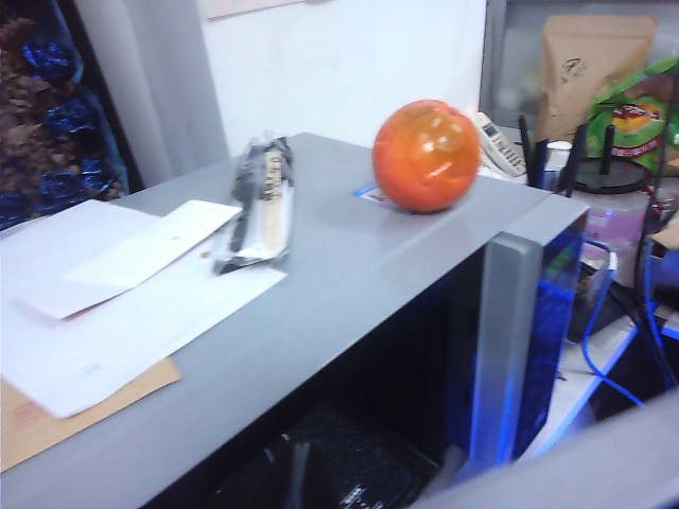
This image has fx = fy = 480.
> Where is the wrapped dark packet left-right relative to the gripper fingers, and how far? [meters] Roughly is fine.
left: 0.06m
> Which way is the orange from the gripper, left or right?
right
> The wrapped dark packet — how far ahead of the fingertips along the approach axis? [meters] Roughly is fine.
approximately 0.28m
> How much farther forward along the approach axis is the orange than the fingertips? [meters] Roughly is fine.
approximately 0.24m
